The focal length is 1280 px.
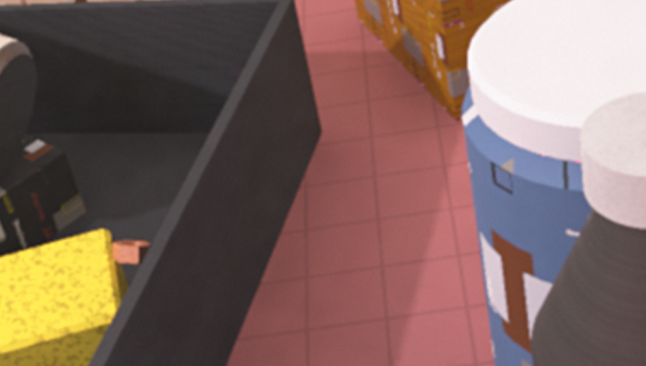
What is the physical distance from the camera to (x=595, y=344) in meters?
0.272

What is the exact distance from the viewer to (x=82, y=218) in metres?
0.590

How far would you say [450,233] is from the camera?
54.0 centimetres

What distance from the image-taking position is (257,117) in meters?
0.530

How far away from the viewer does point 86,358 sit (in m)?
0.474

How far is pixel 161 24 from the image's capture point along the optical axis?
59.5cm
